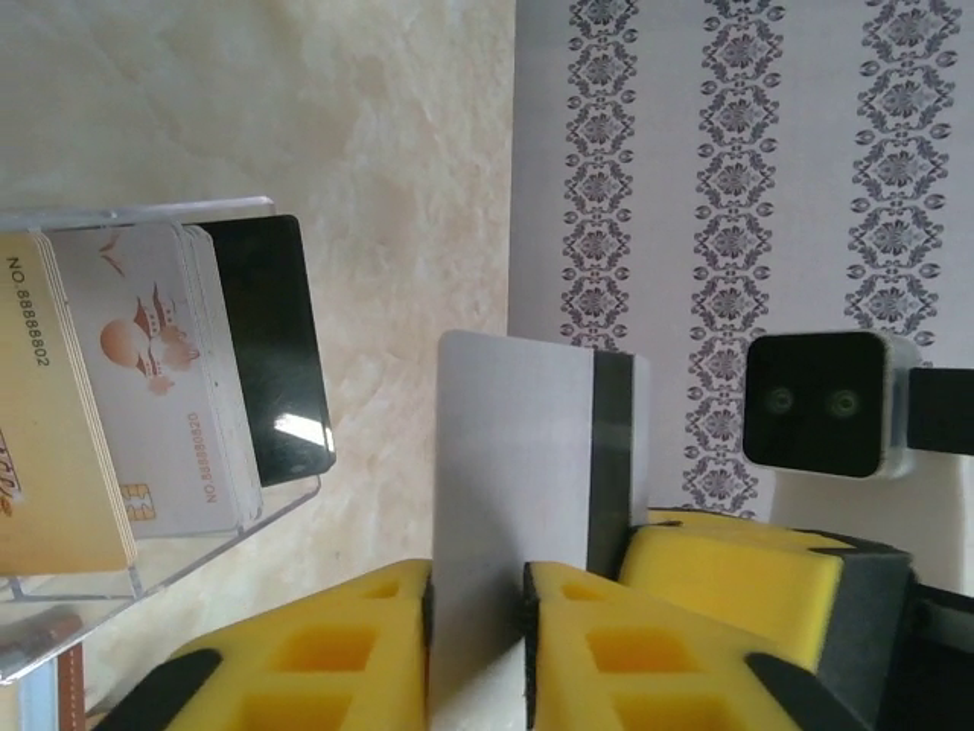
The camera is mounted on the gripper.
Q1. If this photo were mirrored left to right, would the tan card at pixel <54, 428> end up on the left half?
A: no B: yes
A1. A

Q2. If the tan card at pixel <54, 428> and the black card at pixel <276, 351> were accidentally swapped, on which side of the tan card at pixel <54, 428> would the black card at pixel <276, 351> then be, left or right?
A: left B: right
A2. A

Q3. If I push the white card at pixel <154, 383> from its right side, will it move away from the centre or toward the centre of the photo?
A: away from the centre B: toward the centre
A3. A

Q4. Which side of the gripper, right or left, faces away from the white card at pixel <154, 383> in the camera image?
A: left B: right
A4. B

